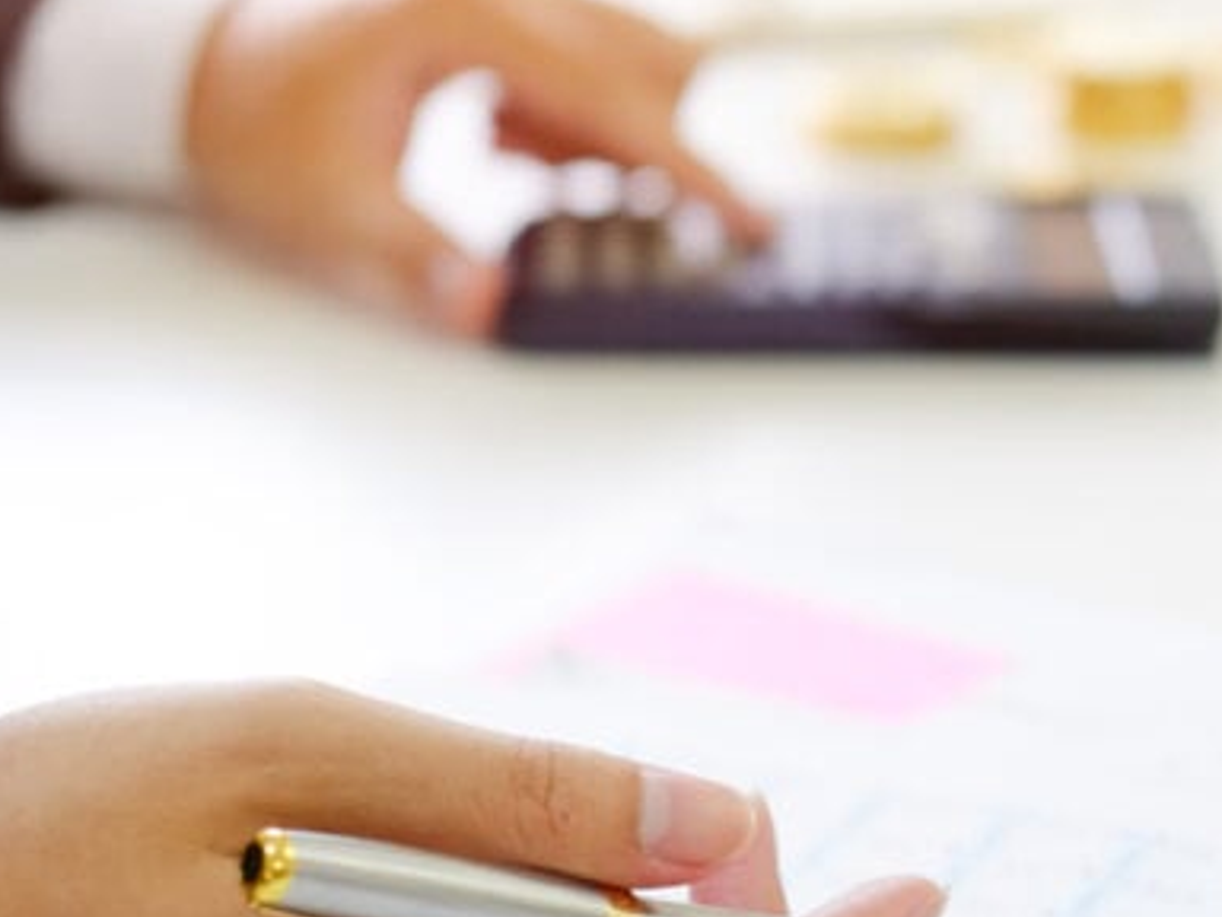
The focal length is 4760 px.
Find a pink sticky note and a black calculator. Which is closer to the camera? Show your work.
Pink sticky note: at (774, 647), depth ~ 90.2 cm
Black calculator: at (879, 281), depth ~ 105.6 cm
Depths: 90.2 < 105.6
Closer to the camera: pink sticky note
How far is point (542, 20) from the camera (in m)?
1.095
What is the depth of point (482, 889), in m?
0.742
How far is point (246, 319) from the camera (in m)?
1.072
